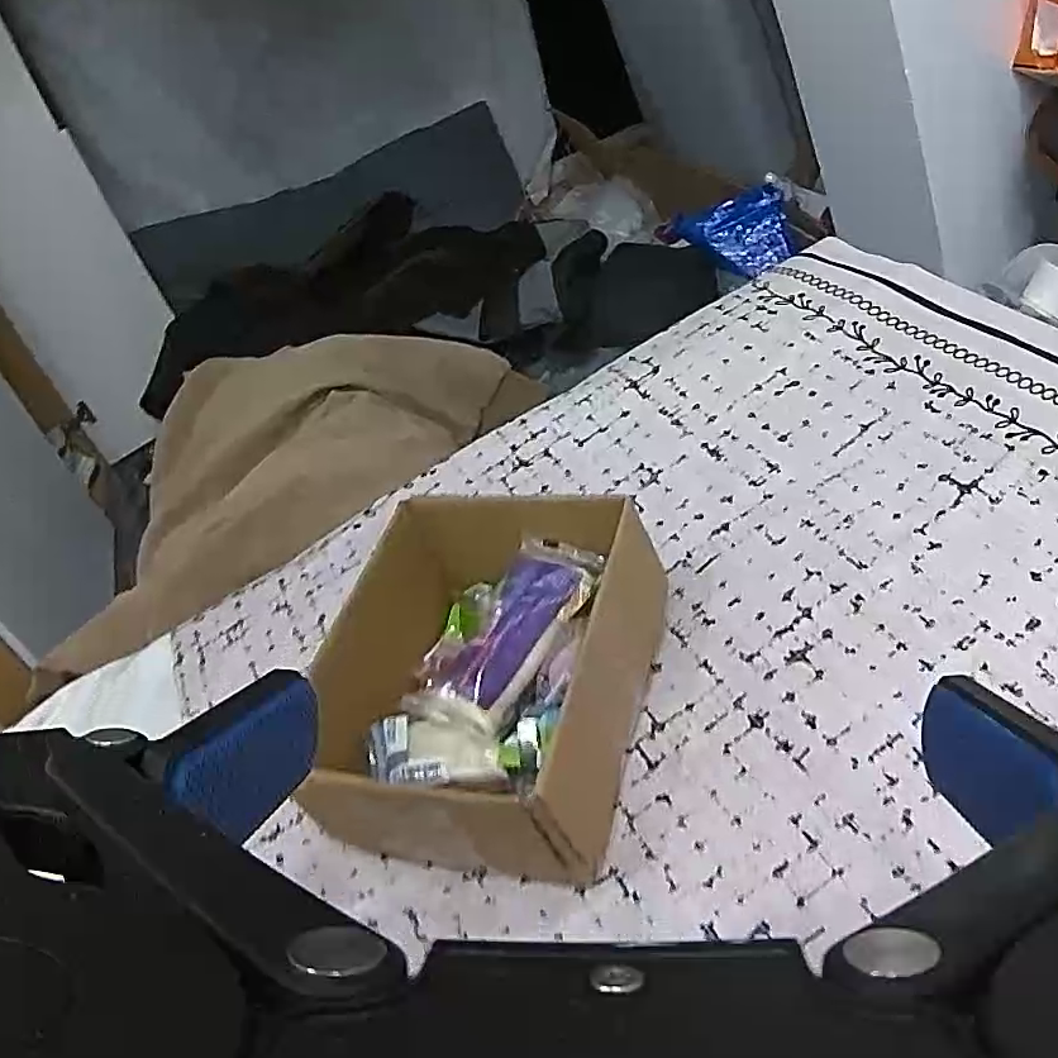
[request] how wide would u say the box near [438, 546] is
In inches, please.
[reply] 6.9 in
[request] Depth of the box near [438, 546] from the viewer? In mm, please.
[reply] 578 mm
